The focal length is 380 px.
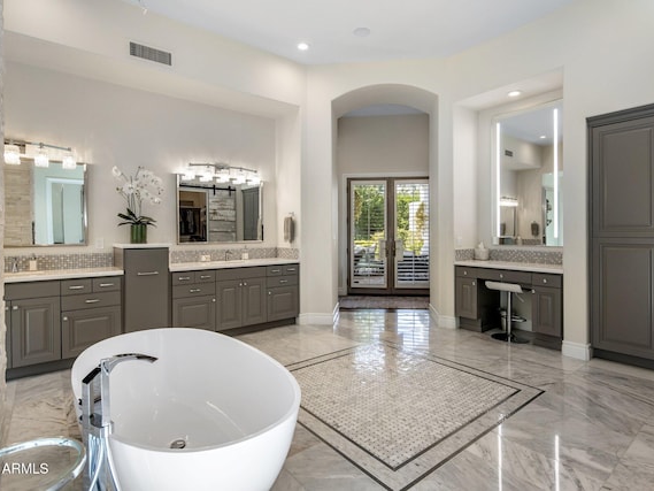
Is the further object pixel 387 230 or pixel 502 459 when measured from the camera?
pixel 387 230

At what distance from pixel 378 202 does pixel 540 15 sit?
4.24 metres

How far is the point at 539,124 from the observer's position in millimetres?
4616

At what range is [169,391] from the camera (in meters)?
2.97

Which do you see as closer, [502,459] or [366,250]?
[502,459]

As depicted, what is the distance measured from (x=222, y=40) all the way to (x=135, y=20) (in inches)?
36.9

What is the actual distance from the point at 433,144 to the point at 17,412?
17.5ft

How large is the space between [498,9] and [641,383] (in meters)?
3.76

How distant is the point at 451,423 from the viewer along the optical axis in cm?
255

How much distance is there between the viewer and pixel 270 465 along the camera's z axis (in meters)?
1.64

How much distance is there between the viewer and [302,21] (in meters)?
4.12

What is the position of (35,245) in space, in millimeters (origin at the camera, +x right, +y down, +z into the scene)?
(-2938, 0, 3889)

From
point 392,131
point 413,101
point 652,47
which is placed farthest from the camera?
point 392,131

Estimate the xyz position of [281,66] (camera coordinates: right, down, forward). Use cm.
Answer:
(-60, -235, 500)

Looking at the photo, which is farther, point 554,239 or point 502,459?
point 554,239

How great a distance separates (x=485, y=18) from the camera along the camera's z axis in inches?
159

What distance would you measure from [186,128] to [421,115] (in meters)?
4.45

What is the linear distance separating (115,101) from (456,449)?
4.77 meters

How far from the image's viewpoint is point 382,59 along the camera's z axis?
16.4 feet

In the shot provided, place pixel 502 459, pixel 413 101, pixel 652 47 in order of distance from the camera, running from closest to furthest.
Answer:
pixel 502 459 → pixel 652 47 → pixel 413 101

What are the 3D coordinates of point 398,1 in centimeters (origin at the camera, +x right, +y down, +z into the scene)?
(71, -243, 378)

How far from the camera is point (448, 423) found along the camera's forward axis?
2.55 m

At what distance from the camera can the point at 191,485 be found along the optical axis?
4.83 feet
